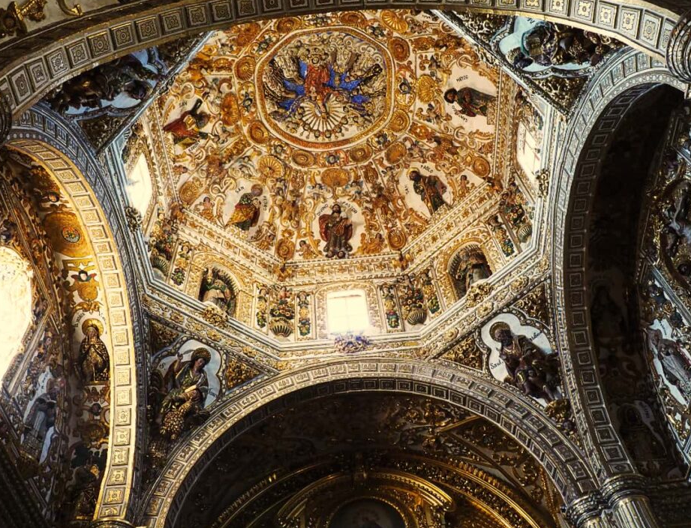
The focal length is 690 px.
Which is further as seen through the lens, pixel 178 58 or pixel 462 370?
pixel 462 370

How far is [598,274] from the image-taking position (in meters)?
12.7

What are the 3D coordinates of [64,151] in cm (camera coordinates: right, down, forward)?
(-429, -171, 1048)

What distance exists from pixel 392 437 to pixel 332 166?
6842mm

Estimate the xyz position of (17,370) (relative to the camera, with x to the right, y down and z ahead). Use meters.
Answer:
(-5.21, 1.70, 10.88)

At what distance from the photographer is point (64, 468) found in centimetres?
1179

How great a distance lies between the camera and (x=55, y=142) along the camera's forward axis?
10.2m

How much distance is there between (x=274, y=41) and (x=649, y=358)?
10.3m

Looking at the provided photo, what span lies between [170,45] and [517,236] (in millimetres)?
7710

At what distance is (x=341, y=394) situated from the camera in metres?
13.6

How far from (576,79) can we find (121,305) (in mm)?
8704

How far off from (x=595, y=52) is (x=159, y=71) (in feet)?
21.8

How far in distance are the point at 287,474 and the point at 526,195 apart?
25.2ft

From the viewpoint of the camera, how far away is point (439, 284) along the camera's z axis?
15221 mm

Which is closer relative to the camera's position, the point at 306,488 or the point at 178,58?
the point at 178,58

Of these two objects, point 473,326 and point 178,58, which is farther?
point 473,326

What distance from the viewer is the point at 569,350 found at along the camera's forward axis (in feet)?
41.3

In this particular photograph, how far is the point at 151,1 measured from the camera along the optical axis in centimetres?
859

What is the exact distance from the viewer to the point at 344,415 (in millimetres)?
14082

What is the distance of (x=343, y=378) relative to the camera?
13.5 m

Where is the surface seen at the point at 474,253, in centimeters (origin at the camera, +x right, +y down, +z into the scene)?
(280, -24, 1497)
